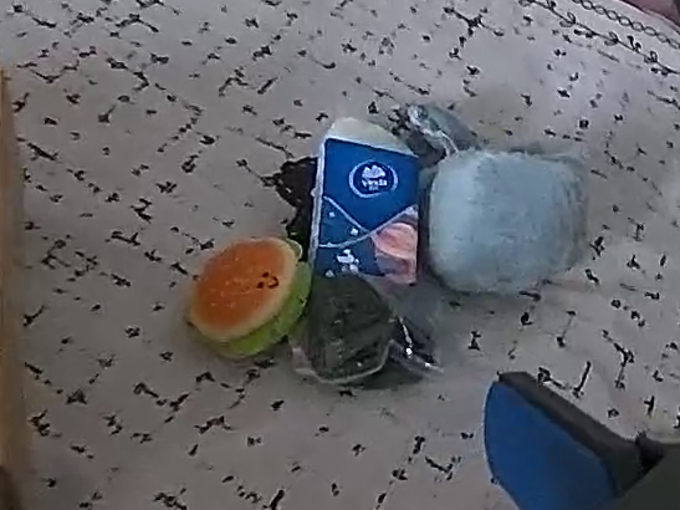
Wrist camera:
If the gripper were directly over the fluffy light-blue plush located at (504, 222) but should be over the burger-shaped plush located at (249, 296), which way should it shift to correct the error, left or right?
left
If a cover slid in from the right edge of the image, would the blue tissue pack be hidden before or after the fluffy light-blue plush located at (504, 222)?
after
Moving the bed cover located at (180, 4) away from the photo's centre by pushing: which side is the pusher on, left or right?
right
A speaker who always confuses left and right asks for 'the right one' of the blue tissue pack and the burger-shaped plush located at (249, 296) in this picture. Which do they actually want, the blue tissue pack or the burger-shaped plush located at (249, 296)?
the burger-shaped plush
